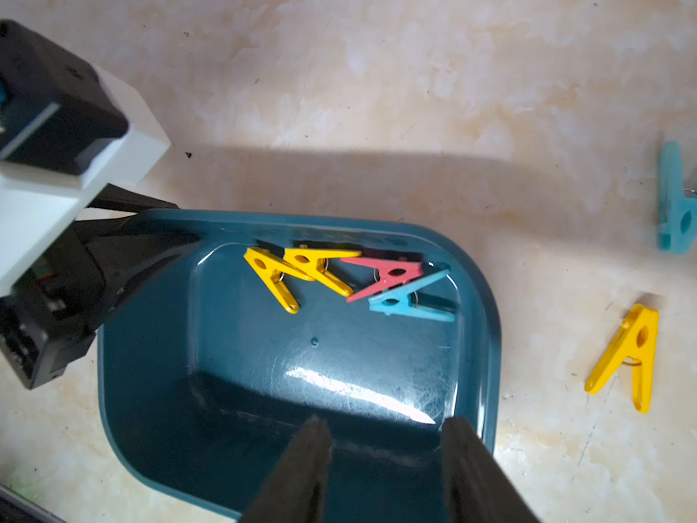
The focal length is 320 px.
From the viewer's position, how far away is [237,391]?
0.262 metres

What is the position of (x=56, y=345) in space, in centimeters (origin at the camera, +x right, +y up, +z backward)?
(-13.9, -3.8, -16.6)

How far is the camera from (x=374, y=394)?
0.222 meters

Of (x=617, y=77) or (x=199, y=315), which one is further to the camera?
(x=199, y=315)

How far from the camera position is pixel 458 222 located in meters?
0.202

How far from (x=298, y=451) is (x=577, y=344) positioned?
0.600ft

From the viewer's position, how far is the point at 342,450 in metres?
0.227

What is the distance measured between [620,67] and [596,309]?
132 millimetres

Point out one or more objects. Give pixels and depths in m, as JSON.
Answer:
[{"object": "teal storage box", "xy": [147, 378], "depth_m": 0.249}, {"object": "table", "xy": [414, 84], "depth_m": 0.210}]

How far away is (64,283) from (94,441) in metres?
0.248

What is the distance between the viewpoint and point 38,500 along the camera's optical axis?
14.12 inches

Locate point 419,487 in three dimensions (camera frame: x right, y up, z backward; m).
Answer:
(0.047, -0.137, -0.200)

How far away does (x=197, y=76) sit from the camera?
0.890ft

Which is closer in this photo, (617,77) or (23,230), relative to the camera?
(23,230)

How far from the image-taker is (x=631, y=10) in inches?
6.50

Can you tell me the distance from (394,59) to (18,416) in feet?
1.612

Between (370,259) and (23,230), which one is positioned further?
(370,259)

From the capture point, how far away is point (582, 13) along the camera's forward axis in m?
0.174
